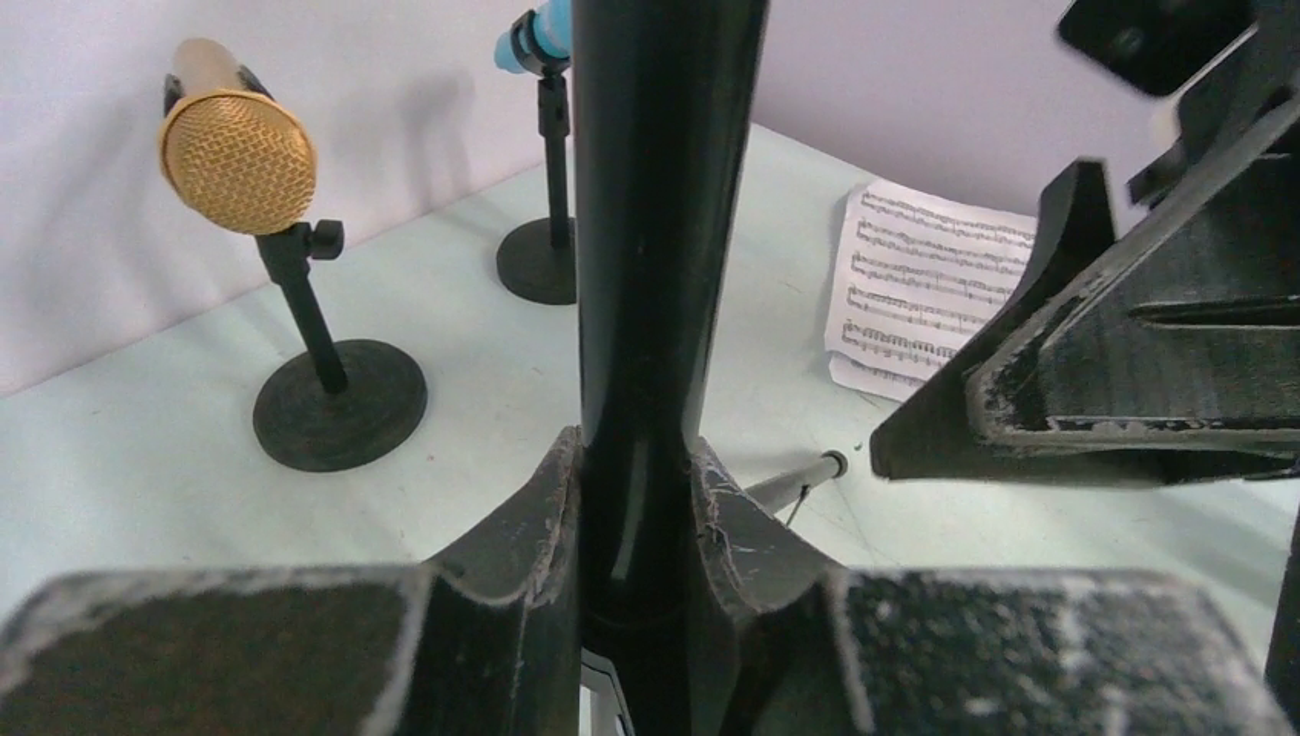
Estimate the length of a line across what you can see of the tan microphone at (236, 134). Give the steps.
Physical span ≈ 4.7 cm
Opposite edges: (177, 194), (272, 99)
Span in pixels = √((272 - 177)² + (194 - 99)²) = 134 px
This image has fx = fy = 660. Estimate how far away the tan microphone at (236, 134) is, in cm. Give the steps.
Distance = focal length × physical span / span in pixels = 660 × 4.7 / 134 = 23.1 cm
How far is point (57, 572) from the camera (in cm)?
36.8
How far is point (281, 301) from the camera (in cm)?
53.6
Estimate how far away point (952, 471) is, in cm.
17.4
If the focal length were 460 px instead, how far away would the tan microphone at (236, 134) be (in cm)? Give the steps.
Distance = focal length × physical span / span in pixels = 460 × 4.7 / 134 = 16.1 cm
